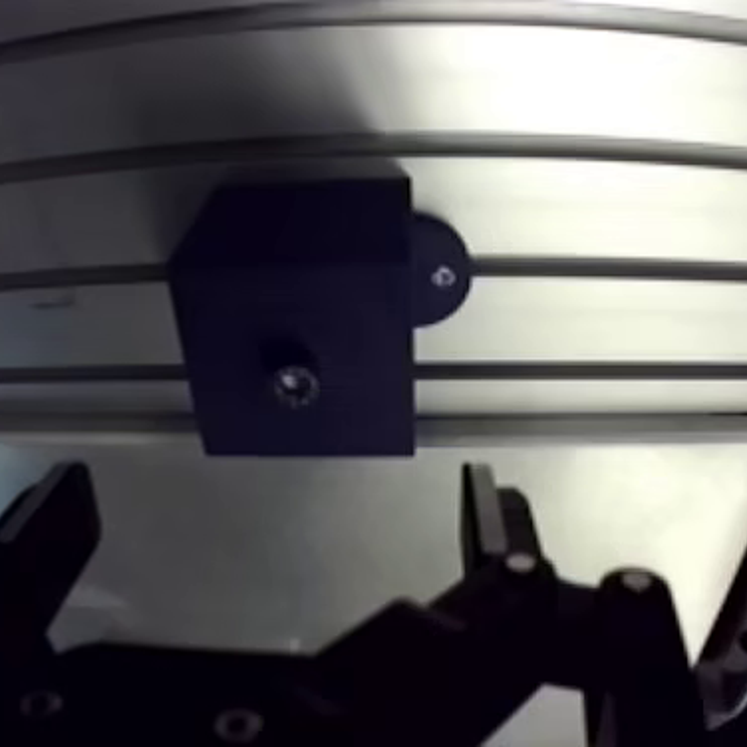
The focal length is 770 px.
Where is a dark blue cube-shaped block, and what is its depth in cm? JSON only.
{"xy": [289, 263], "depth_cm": 22.2}
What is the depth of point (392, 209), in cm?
24.9
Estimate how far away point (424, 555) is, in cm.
38.5
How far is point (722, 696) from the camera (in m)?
0.462
